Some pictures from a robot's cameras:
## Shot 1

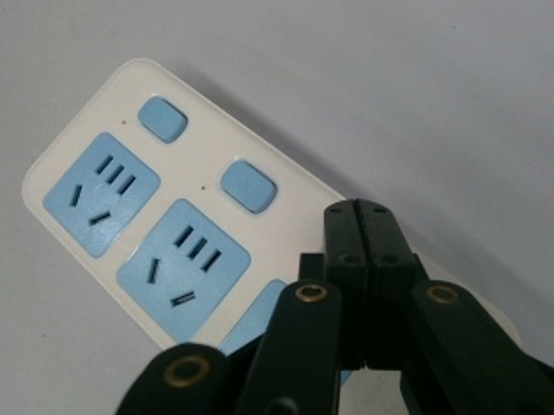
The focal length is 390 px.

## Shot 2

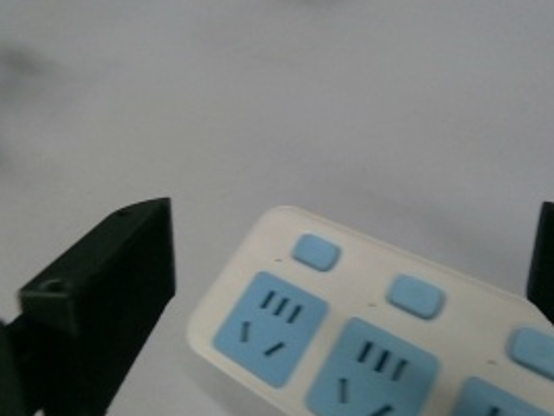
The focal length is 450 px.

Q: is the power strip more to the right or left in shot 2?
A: right
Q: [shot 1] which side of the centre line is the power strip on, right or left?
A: left
